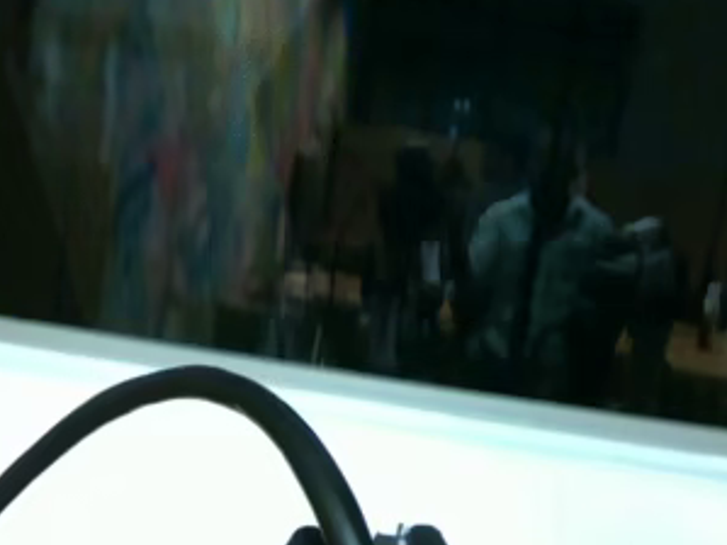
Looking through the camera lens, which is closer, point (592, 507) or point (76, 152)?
point (592, 507)

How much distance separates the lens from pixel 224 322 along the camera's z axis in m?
0.69

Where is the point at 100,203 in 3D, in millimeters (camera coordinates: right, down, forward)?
(-225, -59, 679)

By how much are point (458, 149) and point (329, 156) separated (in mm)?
107

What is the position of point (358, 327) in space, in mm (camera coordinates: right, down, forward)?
(-4, 47, 681)

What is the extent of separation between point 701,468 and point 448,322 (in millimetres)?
232

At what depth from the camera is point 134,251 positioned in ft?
2.24

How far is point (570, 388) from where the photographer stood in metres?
0.68

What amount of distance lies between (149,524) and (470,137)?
16.34 inches

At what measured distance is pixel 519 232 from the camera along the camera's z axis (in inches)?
26.08

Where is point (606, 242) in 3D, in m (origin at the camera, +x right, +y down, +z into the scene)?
(0.203, -0.025, 0.659)

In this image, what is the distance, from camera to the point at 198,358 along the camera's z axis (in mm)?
657

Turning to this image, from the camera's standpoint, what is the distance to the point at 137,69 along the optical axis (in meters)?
0.66

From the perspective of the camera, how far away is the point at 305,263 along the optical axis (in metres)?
0.68

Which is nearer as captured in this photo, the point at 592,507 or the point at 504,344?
the point at 592,507

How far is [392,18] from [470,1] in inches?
2.51

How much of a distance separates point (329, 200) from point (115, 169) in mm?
184

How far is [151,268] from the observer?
0.68 meters

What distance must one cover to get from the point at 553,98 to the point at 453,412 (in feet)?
0.88

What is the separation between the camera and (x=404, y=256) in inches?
26.39
